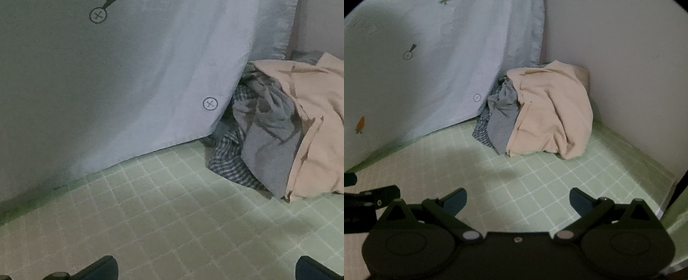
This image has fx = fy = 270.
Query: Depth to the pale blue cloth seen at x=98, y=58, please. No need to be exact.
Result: roughly 41 cm
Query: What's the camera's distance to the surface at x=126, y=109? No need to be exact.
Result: roughly 49 cm
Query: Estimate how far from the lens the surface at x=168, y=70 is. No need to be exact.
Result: roughly 50 cm
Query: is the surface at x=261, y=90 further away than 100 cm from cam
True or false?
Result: false
